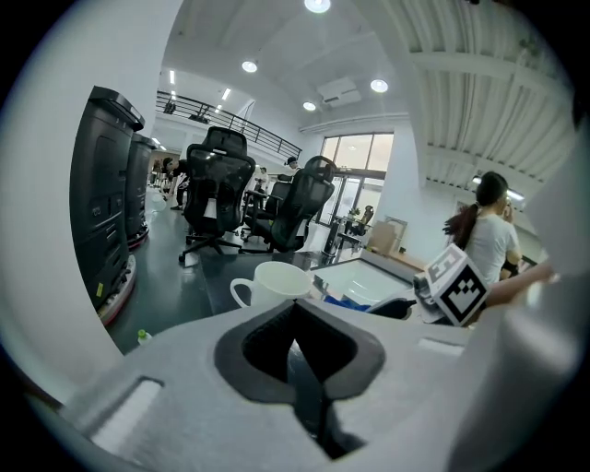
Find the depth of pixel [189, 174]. Approximately 0.84 m
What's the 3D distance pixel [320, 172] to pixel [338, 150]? Approximately 5.87 m
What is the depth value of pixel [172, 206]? Approximately 2.49 m
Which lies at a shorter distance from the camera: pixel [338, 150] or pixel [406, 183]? Pixel [406, 183]
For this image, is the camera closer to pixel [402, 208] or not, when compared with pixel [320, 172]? No
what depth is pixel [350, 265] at Approximately 0.57 m
